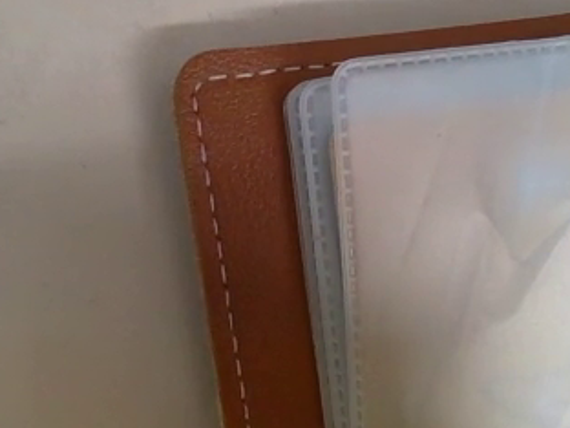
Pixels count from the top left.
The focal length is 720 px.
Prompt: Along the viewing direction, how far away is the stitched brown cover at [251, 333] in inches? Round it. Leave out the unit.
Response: 4

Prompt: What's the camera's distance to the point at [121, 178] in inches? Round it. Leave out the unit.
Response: 4

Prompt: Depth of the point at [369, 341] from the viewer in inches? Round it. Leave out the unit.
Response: 4

